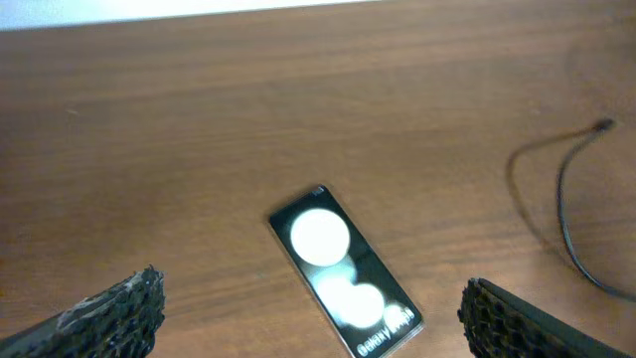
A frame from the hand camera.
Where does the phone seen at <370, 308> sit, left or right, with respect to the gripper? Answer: right
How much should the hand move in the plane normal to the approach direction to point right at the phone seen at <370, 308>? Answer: right 4.8 cm, then down 16.3 cm
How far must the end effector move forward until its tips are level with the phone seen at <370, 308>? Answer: approx. 14.2 cm
